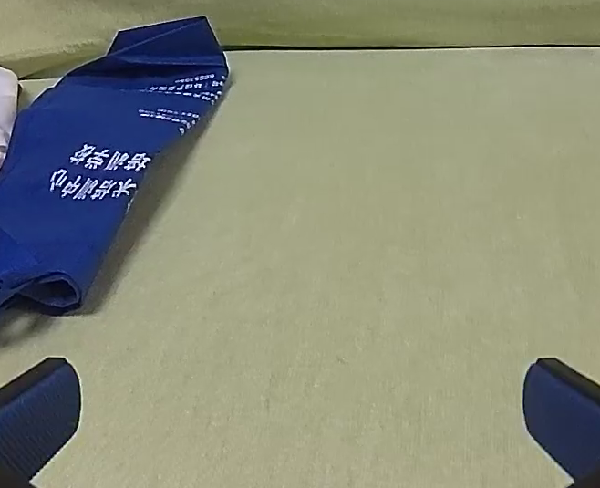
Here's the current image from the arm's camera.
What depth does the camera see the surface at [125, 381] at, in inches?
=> ~11.8 in
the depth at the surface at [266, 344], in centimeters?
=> ~31.4 cm
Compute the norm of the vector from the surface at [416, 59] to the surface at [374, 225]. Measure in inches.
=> ~10.4 in
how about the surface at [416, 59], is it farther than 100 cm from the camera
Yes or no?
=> no
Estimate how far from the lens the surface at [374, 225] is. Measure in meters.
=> ~0.383 m
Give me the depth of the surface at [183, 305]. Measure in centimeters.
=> ~34.2 cm
